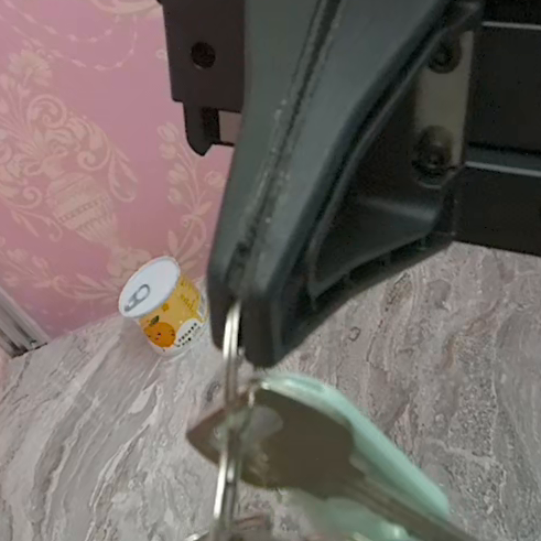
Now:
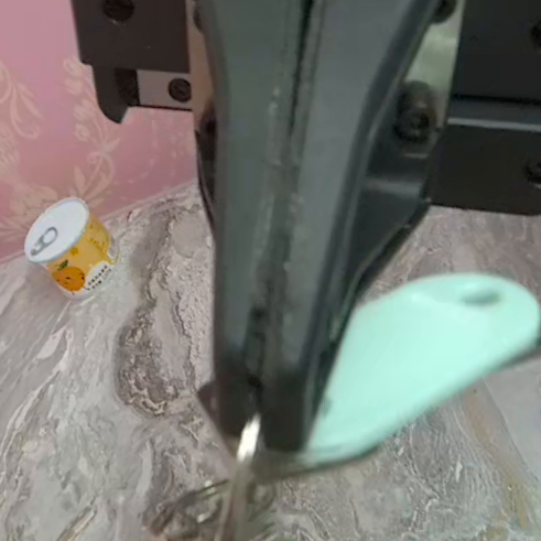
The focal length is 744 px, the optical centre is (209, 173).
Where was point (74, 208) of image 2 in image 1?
[166, 266]
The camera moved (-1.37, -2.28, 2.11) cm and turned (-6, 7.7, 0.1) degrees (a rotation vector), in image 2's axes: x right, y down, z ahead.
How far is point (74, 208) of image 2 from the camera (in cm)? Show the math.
Same point in image 1: (166, 266)
Lens distortion: small, but non-square pixels can throw off triangulation
Depth ≈ 74.2 cm
